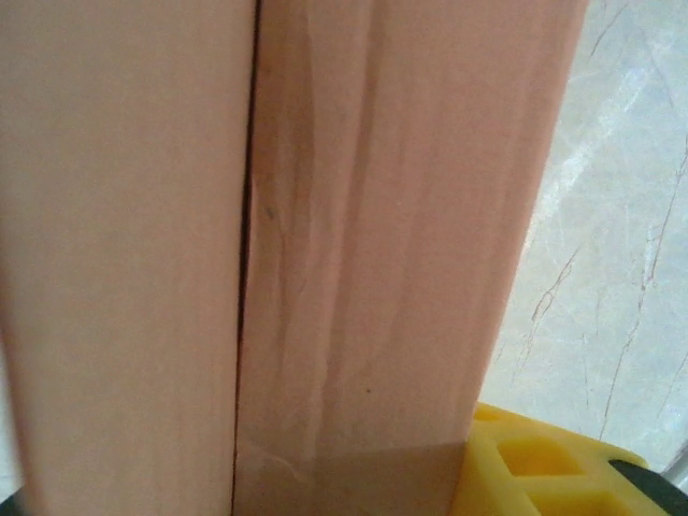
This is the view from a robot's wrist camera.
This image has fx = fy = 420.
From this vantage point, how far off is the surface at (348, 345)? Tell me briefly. Roughly 6.2 cm.
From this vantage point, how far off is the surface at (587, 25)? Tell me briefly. Roughly 14.0 cm.
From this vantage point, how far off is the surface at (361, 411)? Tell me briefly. Roughly 6.5 cm.
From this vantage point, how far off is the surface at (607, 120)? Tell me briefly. Roughly 14.8 cm.
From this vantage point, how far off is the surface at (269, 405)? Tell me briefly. Roughly 6.5 cm.
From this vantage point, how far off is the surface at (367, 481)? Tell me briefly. Roughly 6.9 cm.
